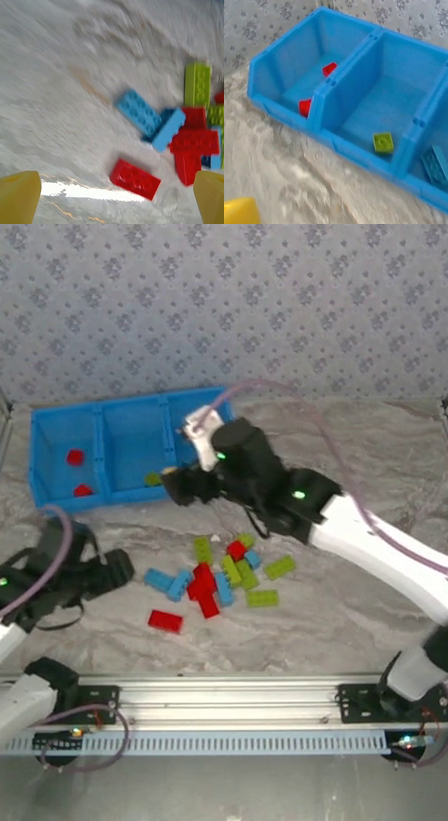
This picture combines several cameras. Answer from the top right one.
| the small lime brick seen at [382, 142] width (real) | 34 mm. |
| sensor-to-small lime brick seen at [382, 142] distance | 450 mm. |
